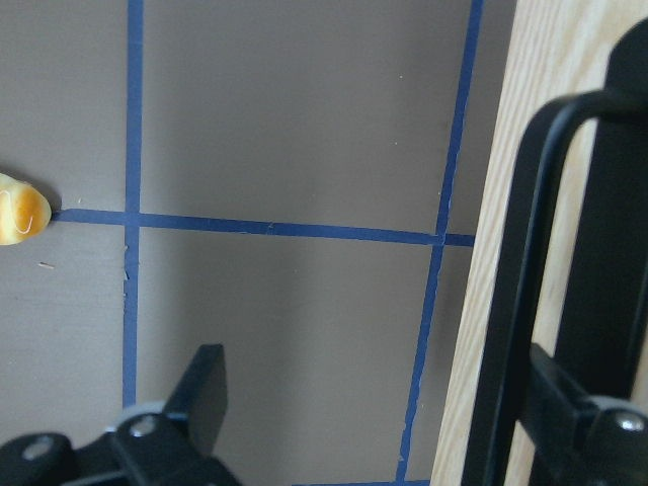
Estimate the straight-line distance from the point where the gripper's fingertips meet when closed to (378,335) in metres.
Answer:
0.248

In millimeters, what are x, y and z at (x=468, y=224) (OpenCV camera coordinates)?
(113, -14, 392)

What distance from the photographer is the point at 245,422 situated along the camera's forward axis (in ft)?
1.309

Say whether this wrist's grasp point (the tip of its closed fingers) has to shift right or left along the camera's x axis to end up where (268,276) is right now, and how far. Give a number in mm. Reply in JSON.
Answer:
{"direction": "left", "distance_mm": 61}

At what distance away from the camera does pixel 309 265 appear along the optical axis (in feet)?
1.233

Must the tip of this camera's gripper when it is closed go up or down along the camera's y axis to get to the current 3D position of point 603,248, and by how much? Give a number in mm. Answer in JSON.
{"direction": "up", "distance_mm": 37}

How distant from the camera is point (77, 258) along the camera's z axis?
34.2cm

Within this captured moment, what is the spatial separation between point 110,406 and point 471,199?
333 mm

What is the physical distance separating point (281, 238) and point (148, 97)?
0.449 ft

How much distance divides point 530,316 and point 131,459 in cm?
9.9

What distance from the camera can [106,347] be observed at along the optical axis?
36.2 cm

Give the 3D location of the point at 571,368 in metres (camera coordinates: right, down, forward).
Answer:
(0.073, 0.038, 0.144)

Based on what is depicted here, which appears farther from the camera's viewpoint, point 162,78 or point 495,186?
point 162,78

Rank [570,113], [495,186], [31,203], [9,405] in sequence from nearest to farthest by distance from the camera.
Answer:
[570,113], [495,186], [31,203], [9,405]

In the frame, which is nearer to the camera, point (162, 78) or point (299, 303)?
point (162, 78)

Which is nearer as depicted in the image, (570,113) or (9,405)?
(570,113)

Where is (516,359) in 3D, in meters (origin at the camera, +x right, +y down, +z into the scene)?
(0.050, 0.032, 0.127)

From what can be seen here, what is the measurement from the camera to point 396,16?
1.125ft

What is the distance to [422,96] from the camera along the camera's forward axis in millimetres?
360

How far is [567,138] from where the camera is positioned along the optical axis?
0.389 ft

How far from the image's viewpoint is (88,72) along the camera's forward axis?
315mm

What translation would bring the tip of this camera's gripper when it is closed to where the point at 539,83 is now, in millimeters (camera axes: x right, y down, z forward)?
(71, -102, 30)

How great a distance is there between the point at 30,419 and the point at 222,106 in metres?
0.282

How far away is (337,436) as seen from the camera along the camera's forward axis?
41.9 centimetres

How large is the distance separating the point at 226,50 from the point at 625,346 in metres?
0.298

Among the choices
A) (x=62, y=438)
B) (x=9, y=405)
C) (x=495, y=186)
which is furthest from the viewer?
(x=9, y=405)

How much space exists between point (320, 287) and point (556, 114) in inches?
10.99
